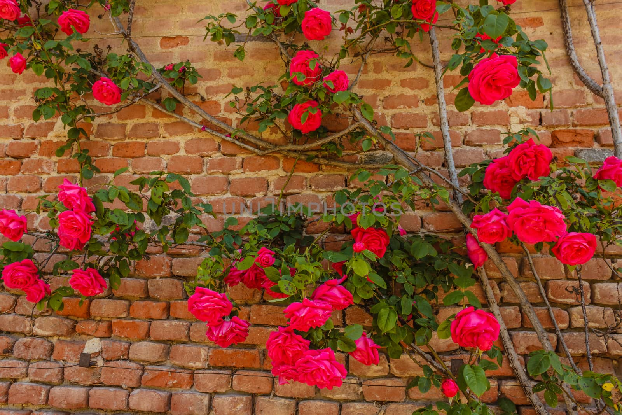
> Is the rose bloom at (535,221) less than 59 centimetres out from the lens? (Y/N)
N
